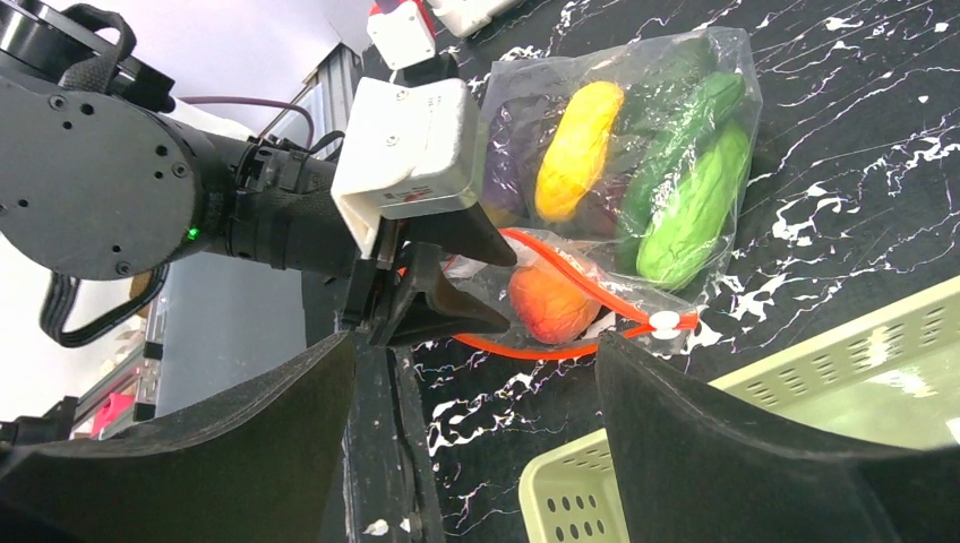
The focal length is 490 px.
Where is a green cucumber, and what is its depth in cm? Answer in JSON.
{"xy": [685, 229], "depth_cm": 30.6}
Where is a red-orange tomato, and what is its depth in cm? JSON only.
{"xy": [555, 308], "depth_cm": 33.1}
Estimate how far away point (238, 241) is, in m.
0.221
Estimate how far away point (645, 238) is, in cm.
31.8
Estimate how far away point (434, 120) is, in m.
0.162
